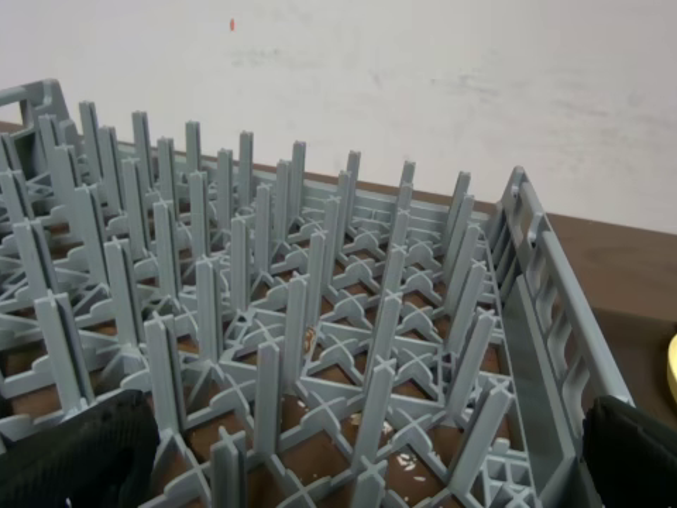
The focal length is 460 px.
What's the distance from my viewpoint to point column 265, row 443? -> 0.242 meters.
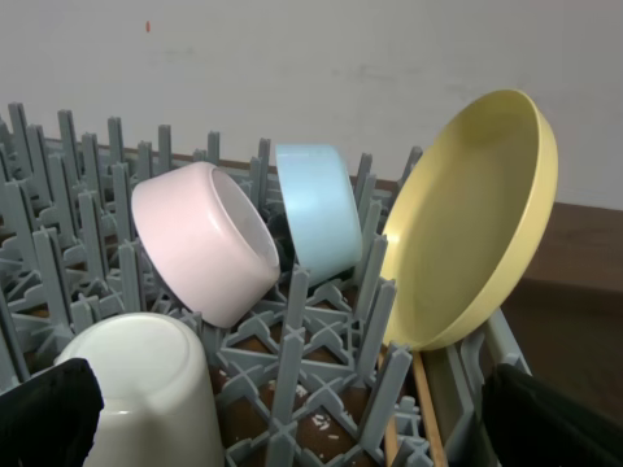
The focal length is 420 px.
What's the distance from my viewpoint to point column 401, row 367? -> 0.209 meters.
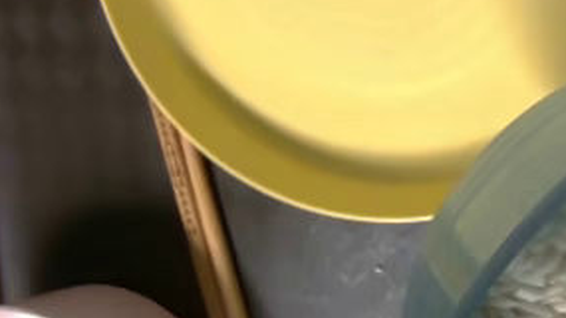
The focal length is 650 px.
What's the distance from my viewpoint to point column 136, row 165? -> 0.255 meters.
